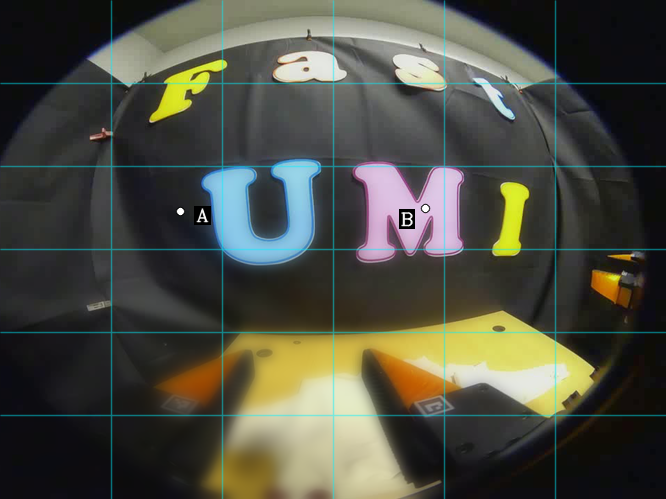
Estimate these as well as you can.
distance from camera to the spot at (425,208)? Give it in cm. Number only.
60.8
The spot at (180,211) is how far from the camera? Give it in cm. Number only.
57.0
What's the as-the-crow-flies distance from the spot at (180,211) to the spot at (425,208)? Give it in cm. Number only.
75.4
